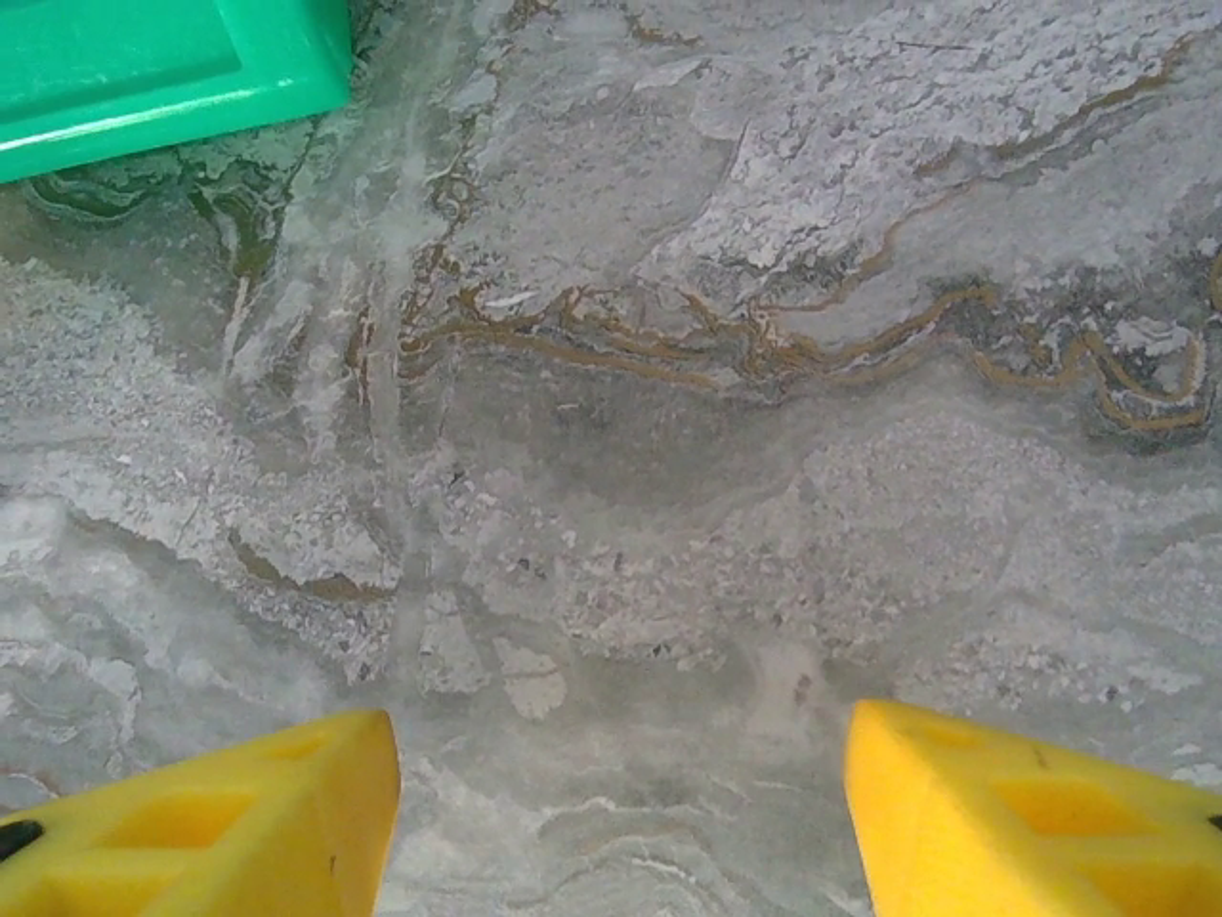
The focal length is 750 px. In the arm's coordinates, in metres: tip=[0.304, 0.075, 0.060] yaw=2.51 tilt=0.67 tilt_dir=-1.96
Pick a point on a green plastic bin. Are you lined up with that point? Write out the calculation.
Green plastic bin: at (104, 77)
Where the gripper would land if lowered vertically: (666, 701)
Gap right in the image ≈ -0.095 m
Gap up in the image ≈ 0.115 m
Image right, in the arm's axes = (cos(yaw), sin(yaw)) = (cos(2.51), sin(2.51)) = (-0.807, 0.590)
Image up, in the arm's axes = (-sin(yaw), cos(yaw)) = (-0.590, -0.807)
Move = gap right · image right + gap up · image up = -0.095 · (-0.807, 0.590) + 0.115 · (-0.590, -0.807) = (0.009, -0.149) m
Target = tip + move = (0.304, 0.075) + (0.009, -0.149) = (0.313, -0.074) m
Length of the move = √(0.009² + (-0.149)²) = 0.149 m
Lined up (within 0.02 m)? 0.149 ≥ 0.02, so no
